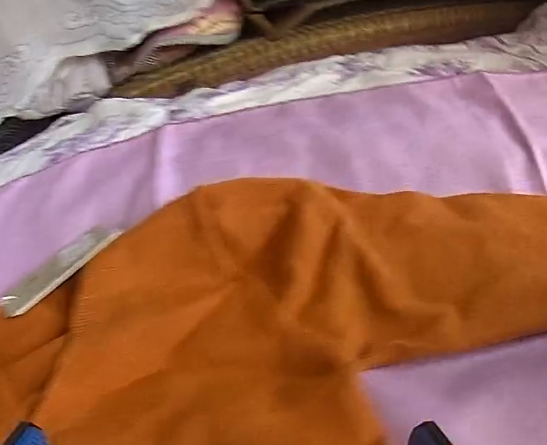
Tell me which of the surface at [435, 172] and the surface at [396, 296] is more distant from the lens.
Answer:
surface at [435, 172]
Tell me which of the surface at [437, 64] and the surface at [298, 275] is more distant from the lens.
Answer:
surface at [437, 64]
Tell me which of the surface at [98, 359] and the surface at [477, 416] is more distant from the lens.
Answer:
surface at [98, 359]
At what distance from the camera does the surface at [86, 297] appear? Measure in cm. Leave out the unit.
Answer:
21.2
what is distance between the surface at [98, 359] and the surface at [437, 64]
Measure in cm. Leave out the unit.
Answer:
34.0
